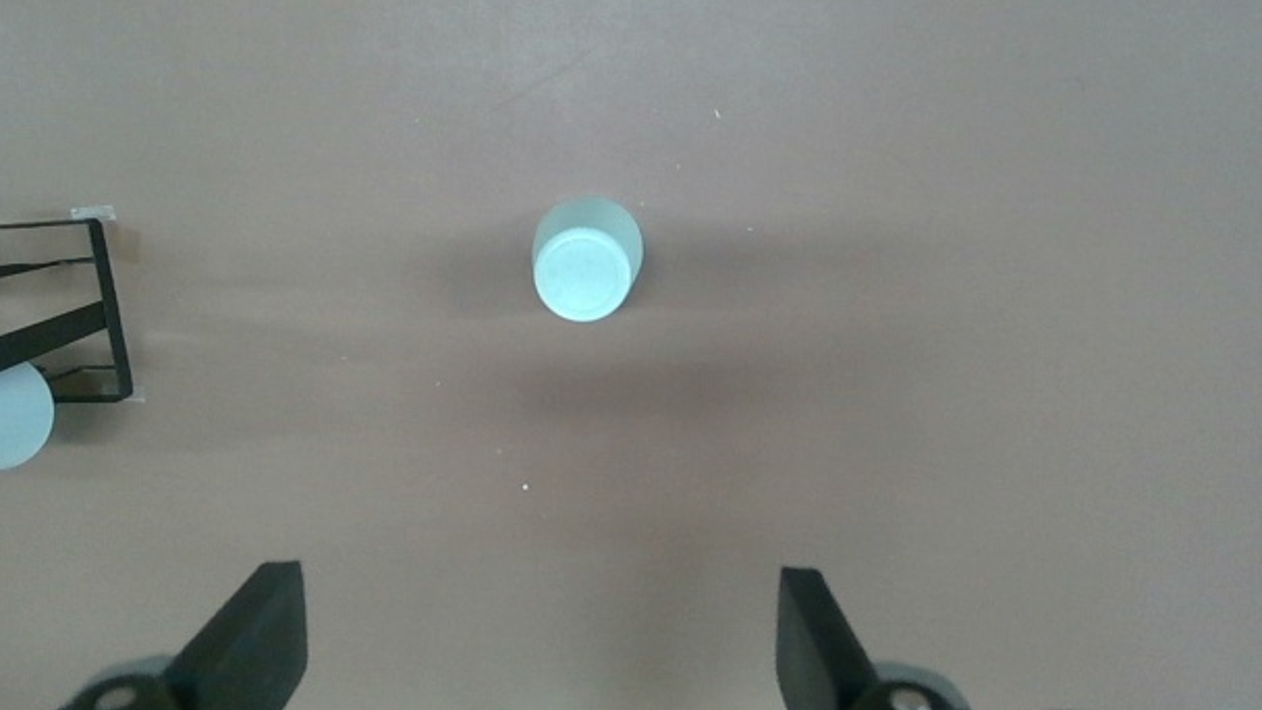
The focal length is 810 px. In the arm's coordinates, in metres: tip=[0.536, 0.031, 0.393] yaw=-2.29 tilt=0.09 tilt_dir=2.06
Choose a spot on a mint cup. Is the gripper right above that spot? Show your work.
Mint cup: pixel (586, 260)
Where the gripper would land: (596, 290)
Offset right in the picture ≈ -0.005 m
Offset up in the picture ≈ 0.018 m
Picture right, in the arm's axes = (cos(yaw), sin(yaw)) = (cos(-2.29), sin(-2.29)) = (-0.659, -0.752)
Picture up, in the arm's axes = (-sin(yaw), cos(yaw)) = (0.752, -0.659)
Move = offset right × picture right + offset up × picture up = -0.005 × (-0.659, -0.752) + 0.018 × (0.752, -0.659) = (0.017, -0.008) m
New position = tip + move = (0.536, 0.031) + (0.017, -0.008) = (0.553, 0.023) m
Length of the move = √(0.017² + (-0.008)²) = 0.019 m
Lined up (within 0.02 m)? 0.019 < 0.02, so yes
